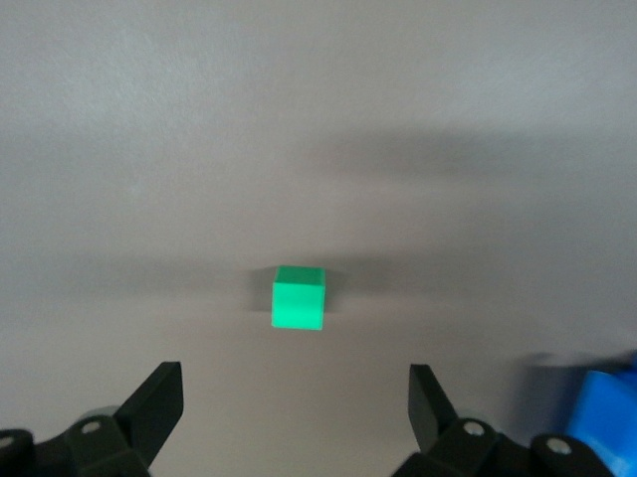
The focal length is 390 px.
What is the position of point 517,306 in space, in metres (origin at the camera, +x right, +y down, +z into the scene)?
(0.154, 0.050, 0.302)

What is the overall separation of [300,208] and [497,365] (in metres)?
0.208

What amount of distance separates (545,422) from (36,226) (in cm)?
44.1

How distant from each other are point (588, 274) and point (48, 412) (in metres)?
0.454

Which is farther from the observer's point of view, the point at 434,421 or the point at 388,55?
the point at 388,55

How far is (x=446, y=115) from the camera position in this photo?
0.852ft

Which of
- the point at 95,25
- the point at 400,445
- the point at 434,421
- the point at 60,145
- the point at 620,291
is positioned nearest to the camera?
the point at 434,421

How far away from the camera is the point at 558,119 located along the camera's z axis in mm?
262

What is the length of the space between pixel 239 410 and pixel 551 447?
0.280 m

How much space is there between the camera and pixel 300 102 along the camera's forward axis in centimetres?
25.5

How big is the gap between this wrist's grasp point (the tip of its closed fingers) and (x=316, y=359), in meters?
0.152

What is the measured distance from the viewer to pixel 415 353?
313mm

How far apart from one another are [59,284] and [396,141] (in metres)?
0.270

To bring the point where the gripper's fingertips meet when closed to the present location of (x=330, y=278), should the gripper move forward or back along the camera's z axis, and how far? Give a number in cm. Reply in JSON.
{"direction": "forward", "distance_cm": 12.8}

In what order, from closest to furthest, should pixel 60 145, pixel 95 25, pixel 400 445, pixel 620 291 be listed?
pixel 95 25, pixel 60 145, pixel 620 291, pixel 400 445

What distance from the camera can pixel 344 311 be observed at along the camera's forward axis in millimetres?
301

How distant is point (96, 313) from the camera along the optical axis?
0.972ft

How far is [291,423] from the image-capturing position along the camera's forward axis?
332mm

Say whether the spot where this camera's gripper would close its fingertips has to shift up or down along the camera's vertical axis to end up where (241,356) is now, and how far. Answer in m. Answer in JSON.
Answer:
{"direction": "down", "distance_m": 0.029}

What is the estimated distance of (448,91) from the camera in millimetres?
255

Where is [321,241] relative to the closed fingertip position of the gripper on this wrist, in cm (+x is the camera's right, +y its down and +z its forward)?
(1.1, -6.3, 12.0)

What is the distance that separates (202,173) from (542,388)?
1.067 ft

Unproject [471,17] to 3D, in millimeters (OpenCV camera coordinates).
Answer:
(95, -143, 242)

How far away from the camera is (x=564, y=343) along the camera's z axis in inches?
12.29

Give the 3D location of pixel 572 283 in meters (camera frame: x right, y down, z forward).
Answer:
(0.195, 0.032, 0.297)

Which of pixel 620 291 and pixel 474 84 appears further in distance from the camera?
pixel 620 291
